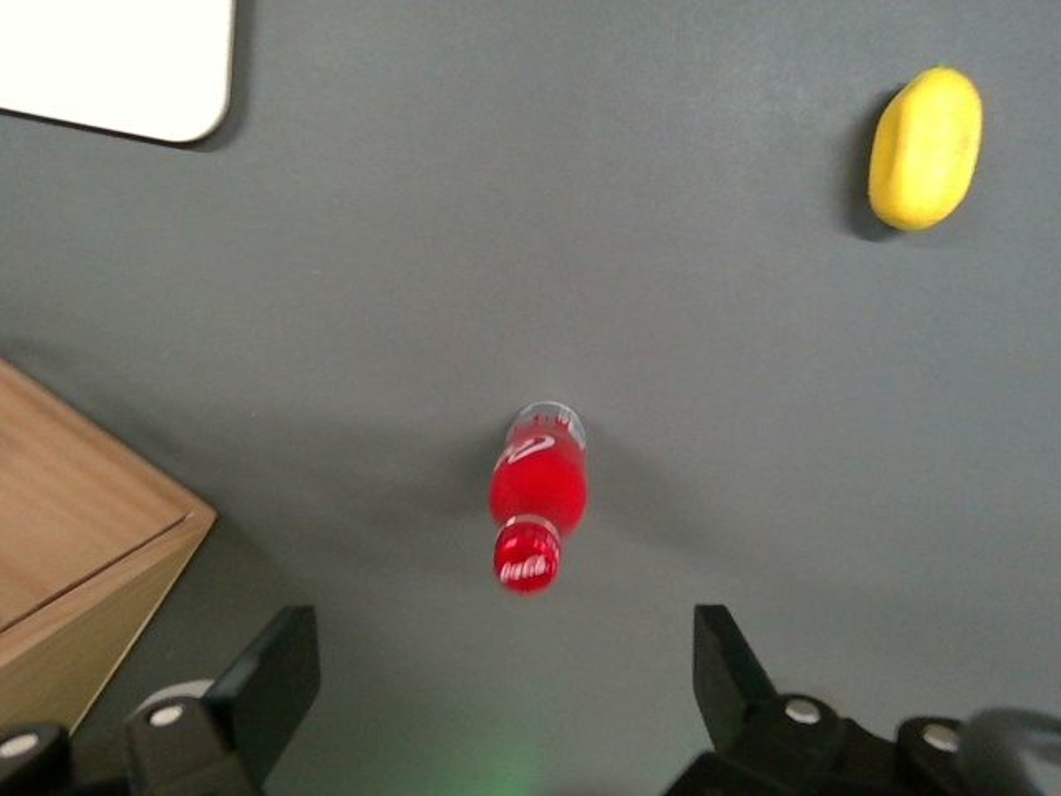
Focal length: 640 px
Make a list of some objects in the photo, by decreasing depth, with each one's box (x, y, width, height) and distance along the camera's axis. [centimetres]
white board: [0, 0, 235, 143]; 40.2 cm
wooden box: [0, 362, 216, 364]; 38.1 cm
yellow mango: [869, 66, 114, 165]; 34.4 cm
red coca-cola bottle: [489, 401, 98, 193]; 31.1 cm

